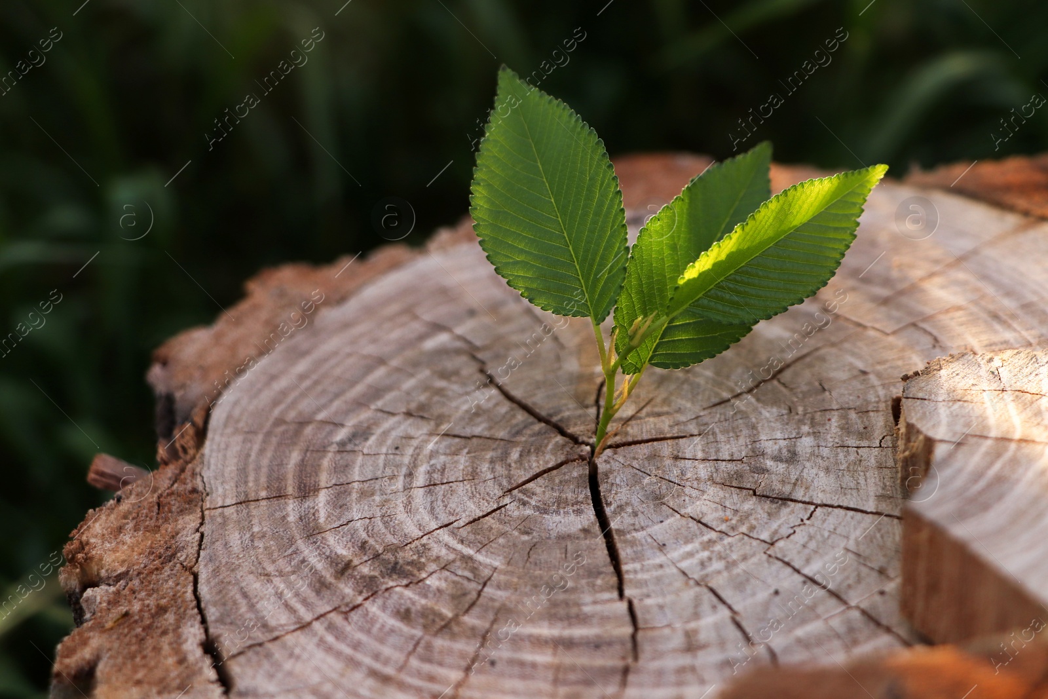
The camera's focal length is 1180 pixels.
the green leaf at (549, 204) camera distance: 24 cm
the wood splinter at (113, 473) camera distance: 27 cm
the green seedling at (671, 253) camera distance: 25 cm
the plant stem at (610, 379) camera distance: 25 cm
